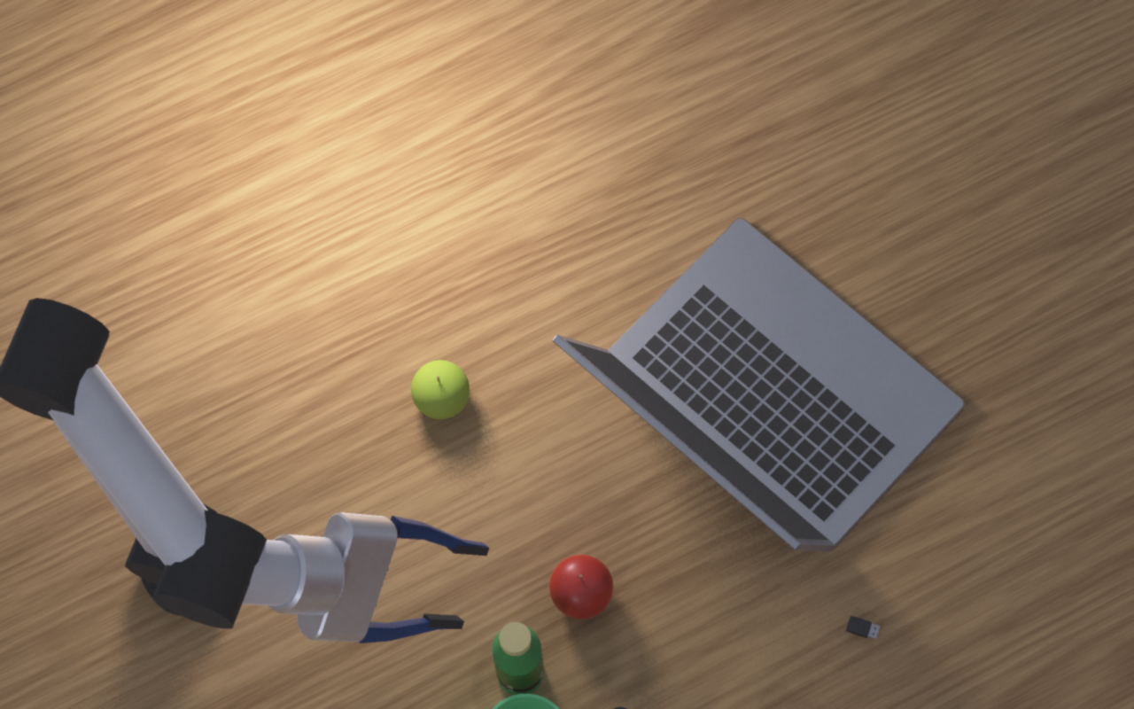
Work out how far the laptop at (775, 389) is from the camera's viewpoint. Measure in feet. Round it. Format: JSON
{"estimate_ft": 9}

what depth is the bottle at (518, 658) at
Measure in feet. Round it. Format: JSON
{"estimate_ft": 8}

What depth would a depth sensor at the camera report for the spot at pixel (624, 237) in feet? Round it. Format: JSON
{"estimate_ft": 9}

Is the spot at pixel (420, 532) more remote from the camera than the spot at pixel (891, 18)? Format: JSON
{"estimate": false}

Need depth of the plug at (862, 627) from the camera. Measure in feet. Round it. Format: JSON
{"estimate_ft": 9}

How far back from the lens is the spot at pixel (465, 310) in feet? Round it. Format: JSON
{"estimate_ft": 9}

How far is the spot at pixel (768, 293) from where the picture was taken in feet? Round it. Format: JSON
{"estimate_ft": 9}

